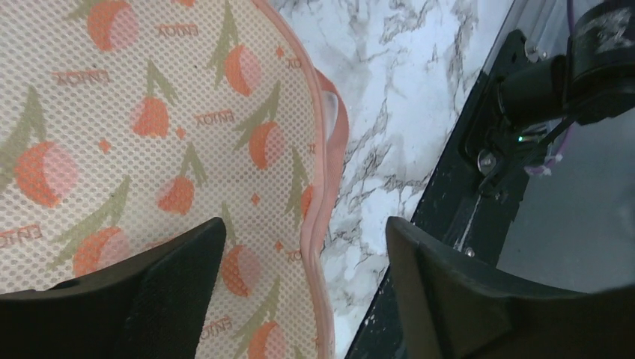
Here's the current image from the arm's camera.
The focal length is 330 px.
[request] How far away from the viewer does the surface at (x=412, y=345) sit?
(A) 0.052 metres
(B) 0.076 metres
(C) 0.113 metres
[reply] (C)
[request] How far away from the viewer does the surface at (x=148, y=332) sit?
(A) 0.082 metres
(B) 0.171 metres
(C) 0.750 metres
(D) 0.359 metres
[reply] (A)
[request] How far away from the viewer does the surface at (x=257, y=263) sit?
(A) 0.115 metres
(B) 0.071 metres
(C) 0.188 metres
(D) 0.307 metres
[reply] (C)
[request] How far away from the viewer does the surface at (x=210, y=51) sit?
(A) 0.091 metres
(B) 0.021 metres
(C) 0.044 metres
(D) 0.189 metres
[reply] (D)
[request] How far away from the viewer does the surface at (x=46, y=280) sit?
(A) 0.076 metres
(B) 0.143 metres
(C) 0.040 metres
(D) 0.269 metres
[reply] (B)
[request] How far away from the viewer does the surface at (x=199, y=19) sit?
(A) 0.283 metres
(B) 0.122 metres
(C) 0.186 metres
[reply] (C)
